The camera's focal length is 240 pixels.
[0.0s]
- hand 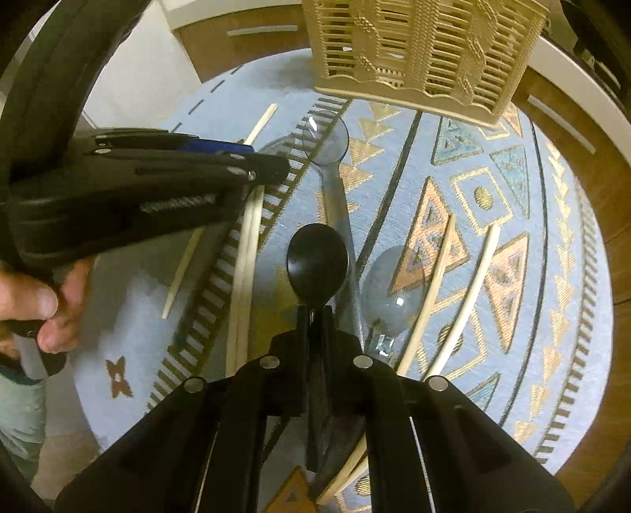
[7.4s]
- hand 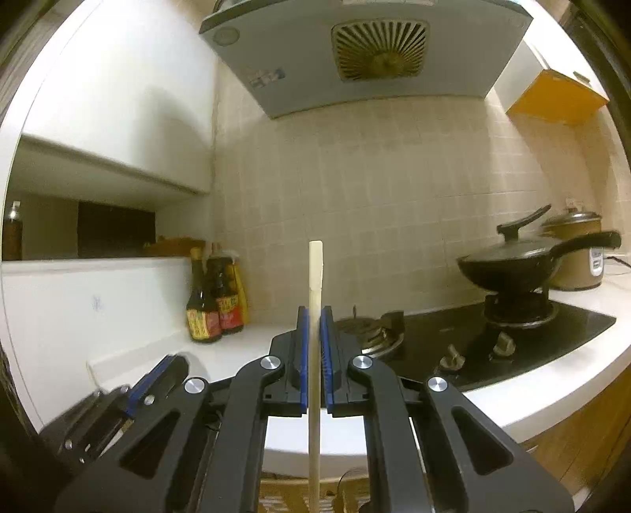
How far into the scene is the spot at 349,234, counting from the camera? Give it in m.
0.767
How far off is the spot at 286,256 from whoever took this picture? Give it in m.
0.810
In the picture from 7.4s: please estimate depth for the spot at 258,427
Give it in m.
0.051
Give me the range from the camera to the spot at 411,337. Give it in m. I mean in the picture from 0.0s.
0.099
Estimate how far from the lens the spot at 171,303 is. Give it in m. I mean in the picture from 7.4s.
0.594
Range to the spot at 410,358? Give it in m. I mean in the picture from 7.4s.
0.375
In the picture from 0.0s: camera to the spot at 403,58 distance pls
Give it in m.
0.114
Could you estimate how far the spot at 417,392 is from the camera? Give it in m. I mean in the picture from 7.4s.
0.064
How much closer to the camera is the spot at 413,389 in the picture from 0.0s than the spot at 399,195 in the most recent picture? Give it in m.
0.668
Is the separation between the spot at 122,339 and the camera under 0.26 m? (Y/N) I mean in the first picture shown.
Y
